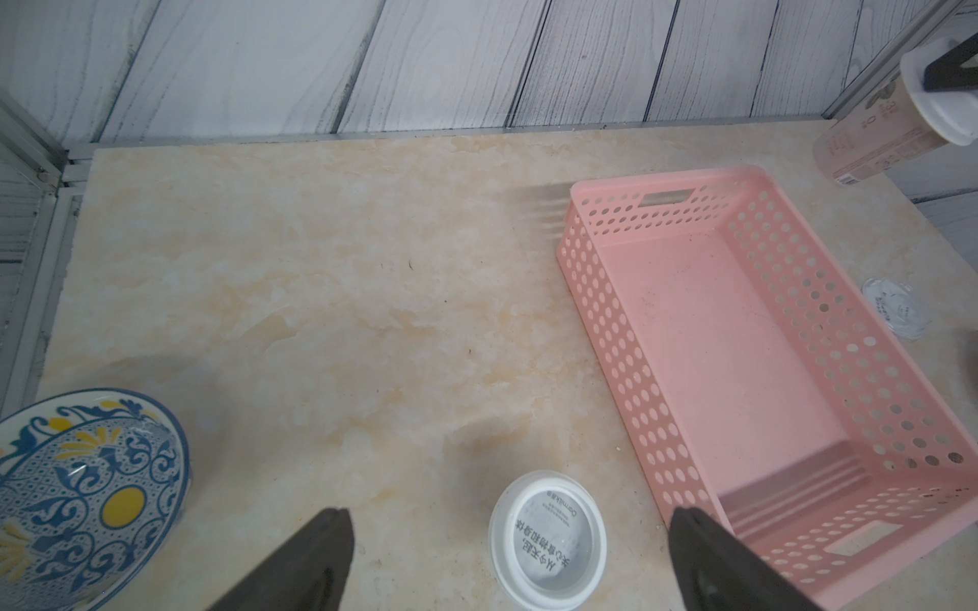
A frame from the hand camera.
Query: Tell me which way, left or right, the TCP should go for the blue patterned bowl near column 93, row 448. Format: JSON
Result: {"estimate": "left"}
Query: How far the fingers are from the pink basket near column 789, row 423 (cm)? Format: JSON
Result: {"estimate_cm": 38.0}
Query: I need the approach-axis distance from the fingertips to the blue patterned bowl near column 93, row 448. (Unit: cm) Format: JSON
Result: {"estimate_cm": 10.2}
